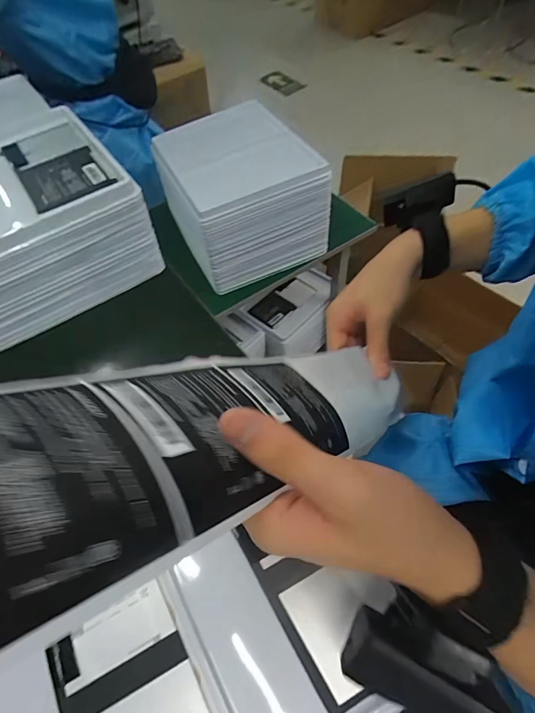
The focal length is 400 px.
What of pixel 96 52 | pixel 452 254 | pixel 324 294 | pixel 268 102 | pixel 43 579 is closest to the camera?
pixel 43 579

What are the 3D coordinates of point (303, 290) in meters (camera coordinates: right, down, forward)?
(0.085, -0.161, 1.061)

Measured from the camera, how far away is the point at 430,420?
0.473 meters

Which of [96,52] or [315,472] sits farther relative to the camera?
[96,52]

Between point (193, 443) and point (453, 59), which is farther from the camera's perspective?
point (453, 59)

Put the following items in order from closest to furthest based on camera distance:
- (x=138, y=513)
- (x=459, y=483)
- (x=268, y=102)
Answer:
(x=138, y=513)
(x=459, y=483)
(x=268, y=102)

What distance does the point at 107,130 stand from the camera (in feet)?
2.986

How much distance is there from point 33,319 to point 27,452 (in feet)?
1.312

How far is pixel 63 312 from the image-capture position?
46.0 cm

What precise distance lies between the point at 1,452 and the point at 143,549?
50 millimetres

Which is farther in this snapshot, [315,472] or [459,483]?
[459,483]

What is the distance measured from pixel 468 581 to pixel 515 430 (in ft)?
0.567

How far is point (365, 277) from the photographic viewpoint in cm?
41.9

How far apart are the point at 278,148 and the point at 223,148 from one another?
10.2 centimetres

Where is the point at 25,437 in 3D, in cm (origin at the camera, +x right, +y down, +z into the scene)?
(-7.4, 2.5, 11.2)

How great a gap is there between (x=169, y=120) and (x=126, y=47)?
48.2cm

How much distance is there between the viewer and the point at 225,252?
0.736m

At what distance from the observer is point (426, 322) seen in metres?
1.336

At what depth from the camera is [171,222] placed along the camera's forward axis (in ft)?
3.158

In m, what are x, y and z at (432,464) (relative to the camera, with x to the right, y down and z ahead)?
(0.163, 0.111, 0.406)

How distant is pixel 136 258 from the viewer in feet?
1.561

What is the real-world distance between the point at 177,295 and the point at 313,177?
1.116ft

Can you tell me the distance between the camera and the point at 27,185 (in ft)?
1.424
